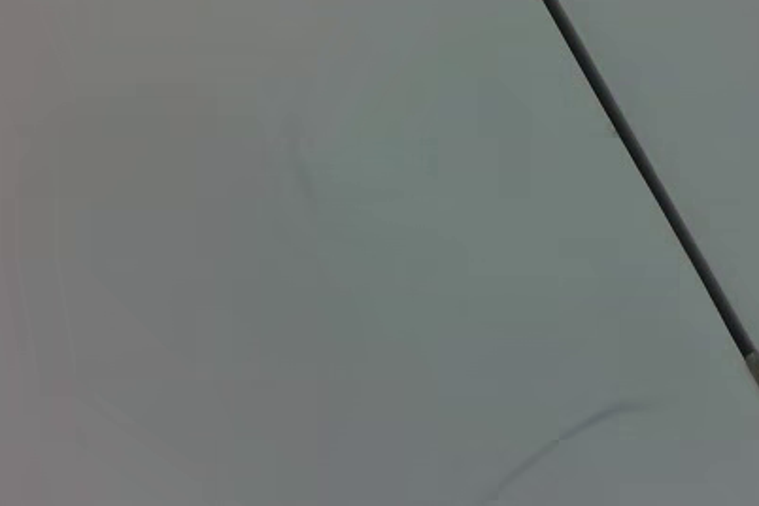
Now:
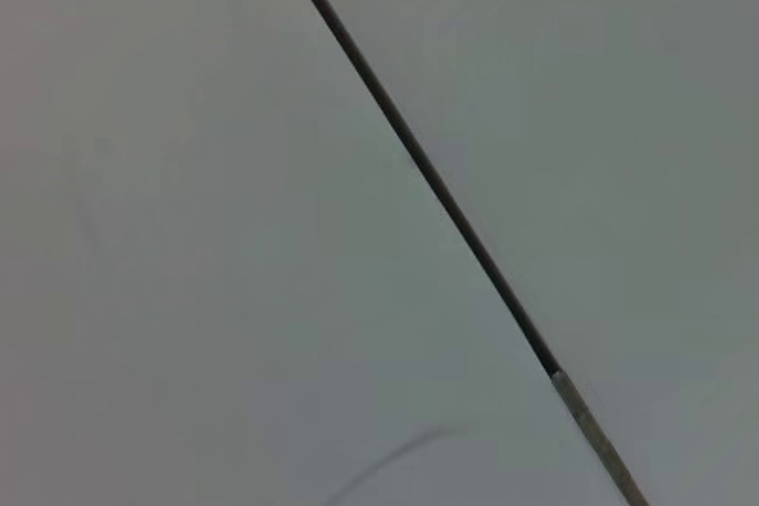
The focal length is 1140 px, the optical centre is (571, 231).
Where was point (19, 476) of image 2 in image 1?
[234, 422]
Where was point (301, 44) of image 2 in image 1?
[513, 15]
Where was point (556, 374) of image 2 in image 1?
[750, 356]
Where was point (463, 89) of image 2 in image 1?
[670, 64]
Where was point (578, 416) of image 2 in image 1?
out of view
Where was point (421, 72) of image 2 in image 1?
[629, 46]
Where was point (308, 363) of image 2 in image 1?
[507, 330]
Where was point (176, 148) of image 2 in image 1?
[391, 113]
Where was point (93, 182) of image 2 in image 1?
[313, 143]
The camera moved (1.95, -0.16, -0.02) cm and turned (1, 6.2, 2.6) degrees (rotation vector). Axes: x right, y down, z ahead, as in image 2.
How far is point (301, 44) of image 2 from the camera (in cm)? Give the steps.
Same point in image 1: (513, 15)
Lens distortion: small
With the camera's turn undone = (513, 15) rotated by (-1, -6.2, -2.6) degrees = (379, 39)
Parallax in x = 379 - 301 = 78 px
Pixels from centre = 379 - 571 = -192 px
Depth = (focal length * move right - pixels from centre * move ahead) / parallax = (1140 * 1.95 - (-192) * (-0.02)) / 78 = (2223 - 3.84) / 78 = 2219.16 / 78 = 28.5 cm
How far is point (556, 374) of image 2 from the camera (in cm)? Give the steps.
Same point in image 1: (750, 356)
Lens distortion: small
With the camera's turn undone = (750, 356) rotated by (-1, -6.2, -2.6) degrees = (631, 369)
Parallax in x = 631 - 556 = 75 px
Pixels from centre = 631 - 571 = 60 px
Depth = (focal length * move right - pixels from centre * move ahead) / parallax = (1140 * 1.95 - 60 * (-0.02)) / 75 = (2223 - (-1.2)) / 75 = 2224.2 / 75 = 29.7 cm
